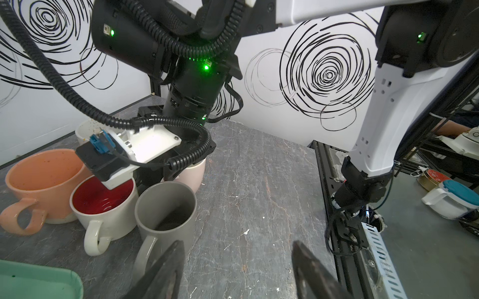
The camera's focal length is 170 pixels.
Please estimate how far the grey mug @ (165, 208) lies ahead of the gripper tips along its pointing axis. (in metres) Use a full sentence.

Looking down the gripper's axis, the fingertips are behind the grey mug @ (165, 208) by 0.159 m.

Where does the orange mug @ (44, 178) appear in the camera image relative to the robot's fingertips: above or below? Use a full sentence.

In the camera image, the orange mug @ (44, 178) is above the robot's fingertips.

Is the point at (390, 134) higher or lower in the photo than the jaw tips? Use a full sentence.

In the photo, the point at (390, 134) appears higher than the jaw tips.

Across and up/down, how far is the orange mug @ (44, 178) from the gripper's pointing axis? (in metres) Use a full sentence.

Aligning the claw with the orange mug @ (44, 178) in the end effector's frame takes 0.328 m to the left and 0.077 m down.

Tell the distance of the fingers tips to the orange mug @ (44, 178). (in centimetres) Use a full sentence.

The orange mug @ (44, 178) sits 38.2 cm from the gripper's fingertips.

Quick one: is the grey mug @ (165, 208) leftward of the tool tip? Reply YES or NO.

YES.

